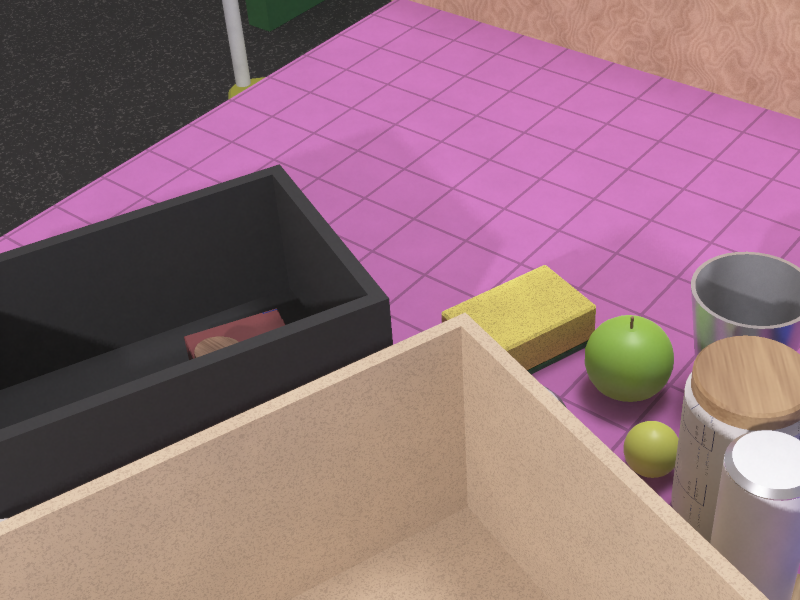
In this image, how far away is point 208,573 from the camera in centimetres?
73.1

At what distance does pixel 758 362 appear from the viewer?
75.0cm

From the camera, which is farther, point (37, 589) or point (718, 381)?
point (718, 381)

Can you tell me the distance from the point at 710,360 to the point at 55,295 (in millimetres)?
499

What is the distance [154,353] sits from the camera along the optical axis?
98.5 centimetres

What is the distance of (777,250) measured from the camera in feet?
3.428

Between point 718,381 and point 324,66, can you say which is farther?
point 324,66

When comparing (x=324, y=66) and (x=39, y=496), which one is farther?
(x=324, y=66)

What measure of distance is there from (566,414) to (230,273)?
0.416m

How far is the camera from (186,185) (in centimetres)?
118.0

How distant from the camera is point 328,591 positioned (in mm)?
791

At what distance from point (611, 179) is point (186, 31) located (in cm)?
254.4

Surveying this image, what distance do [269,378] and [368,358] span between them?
13.3 cm

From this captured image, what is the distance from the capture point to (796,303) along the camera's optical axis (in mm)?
874

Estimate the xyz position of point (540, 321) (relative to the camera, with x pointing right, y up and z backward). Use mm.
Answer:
(109, -17, -930)

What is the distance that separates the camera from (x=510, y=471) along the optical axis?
75.2cm

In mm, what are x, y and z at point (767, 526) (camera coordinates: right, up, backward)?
(207, -128, -678)
